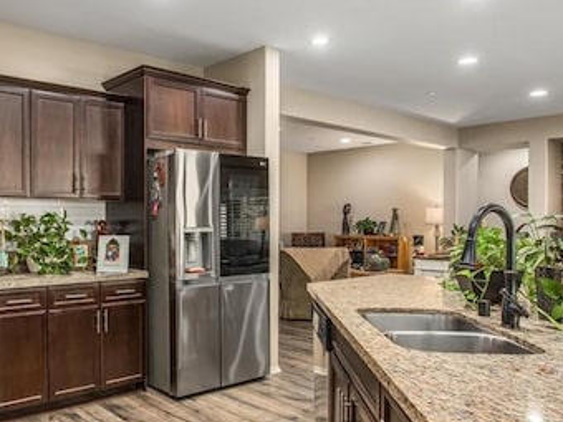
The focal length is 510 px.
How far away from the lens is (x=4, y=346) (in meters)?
3.00

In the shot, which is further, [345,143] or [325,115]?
[345,143]

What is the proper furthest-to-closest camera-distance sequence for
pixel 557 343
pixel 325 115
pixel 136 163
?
1. pixel 325 115
2. pixel 136 163
3. pixel 557 343

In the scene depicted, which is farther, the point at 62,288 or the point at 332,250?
the point at 332,250

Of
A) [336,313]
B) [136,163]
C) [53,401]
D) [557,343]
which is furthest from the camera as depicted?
[136,163]

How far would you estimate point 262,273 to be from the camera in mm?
4245

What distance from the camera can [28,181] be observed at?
3396mm

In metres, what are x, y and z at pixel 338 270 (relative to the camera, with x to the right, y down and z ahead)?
(0.71, 0.80, 6.88)

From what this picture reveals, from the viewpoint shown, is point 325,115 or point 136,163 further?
point 325,115

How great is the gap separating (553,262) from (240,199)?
2414 mm

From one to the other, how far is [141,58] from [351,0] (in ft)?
6.21

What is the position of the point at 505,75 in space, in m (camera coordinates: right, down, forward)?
(2.21, -1.36, 5.65)

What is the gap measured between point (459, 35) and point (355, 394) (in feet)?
11.5

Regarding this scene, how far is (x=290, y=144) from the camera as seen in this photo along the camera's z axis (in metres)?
10.1

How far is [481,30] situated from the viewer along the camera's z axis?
14.2 ft

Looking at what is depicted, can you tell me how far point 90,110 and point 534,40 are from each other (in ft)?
11.9

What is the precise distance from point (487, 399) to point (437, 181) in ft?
30.3

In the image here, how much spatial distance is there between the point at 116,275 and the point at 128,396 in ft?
3.01

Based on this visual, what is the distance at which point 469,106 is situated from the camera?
7.09 meters

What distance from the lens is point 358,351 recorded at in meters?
1.59

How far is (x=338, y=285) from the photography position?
2985mm

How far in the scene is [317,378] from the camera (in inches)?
110

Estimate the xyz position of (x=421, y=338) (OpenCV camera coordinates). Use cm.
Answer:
(53, 50, 209)
